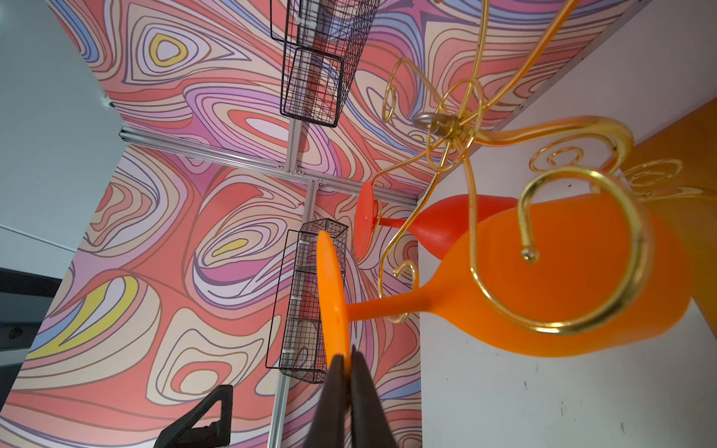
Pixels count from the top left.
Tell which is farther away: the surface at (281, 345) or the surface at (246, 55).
the surface at (281, 345)
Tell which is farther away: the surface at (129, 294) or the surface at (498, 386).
the surface at (129, 294)
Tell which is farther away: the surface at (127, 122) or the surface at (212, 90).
the surface at (127, 122)
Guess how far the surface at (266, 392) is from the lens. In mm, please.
646 millimeters
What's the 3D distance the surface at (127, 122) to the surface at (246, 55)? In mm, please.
477 millimeters
